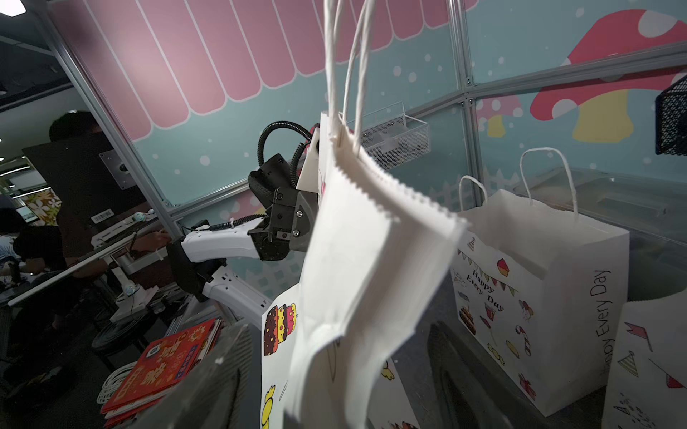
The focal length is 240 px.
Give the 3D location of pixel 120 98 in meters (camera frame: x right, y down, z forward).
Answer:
(-0.564, -0.262, 0.620)

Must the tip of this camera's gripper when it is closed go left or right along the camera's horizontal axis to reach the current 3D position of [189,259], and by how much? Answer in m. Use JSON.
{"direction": "left", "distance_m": 0.303}

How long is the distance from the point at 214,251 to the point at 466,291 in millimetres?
513

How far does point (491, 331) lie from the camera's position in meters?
0.45

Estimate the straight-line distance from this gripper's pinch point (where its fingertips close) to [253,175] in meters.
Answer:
0.34

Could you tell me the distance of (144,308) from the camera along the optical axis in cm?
113.2

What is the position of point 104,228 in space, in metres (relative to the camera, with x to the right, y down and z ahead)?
(-0.699, 0.059, 0.715)

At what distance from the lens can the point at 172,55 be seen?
24.42 inches

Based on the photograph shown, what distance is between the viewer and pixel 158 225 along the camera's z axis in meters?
0.80

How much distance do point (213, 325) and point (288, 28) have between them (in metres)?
0.90

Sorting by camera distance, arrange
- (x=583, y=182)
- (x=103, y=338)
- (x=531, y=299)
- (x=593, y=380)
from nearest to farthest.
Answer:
(x=531, y=299)
(x=593, y=380)
(x=583, y=182)
(x=103, y=338)

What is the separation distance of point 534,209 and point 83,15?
1046 mm

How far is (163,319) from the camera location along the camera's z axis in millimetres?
1166

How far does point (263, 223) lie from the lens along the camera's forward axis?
1.392 ft

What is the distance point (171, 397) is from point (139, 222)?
94.3cm

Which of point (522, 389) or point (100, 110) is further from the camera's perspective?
point (100, 110)

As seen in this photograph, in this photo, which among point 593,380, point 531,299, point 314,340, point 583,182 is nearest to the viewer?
point 314,340

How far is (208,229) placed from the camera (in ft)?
1.60

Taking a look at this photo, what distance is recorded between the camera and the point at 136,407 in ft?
2.15

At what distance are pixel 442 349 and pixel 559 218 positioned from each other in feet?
1.43

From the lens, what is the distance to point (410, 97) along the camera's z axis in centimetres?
79.4

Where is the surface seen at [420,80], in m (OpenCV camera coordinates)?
(0.268, -0.389, 0.786)

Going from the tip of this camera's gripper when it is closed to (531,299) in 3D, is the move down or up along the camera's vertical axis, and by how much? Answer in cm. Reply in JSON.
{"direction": "down", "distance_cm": 6.4}

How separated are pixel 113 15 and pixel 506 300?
1.00 meters

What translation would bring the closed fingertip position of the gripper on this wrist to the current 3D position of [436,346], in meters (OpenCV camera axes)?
(0.037, -0.001, -0.003)

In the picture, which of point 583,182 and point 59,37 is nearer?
point 583,182

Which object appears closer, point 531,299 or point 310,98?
point 531,299
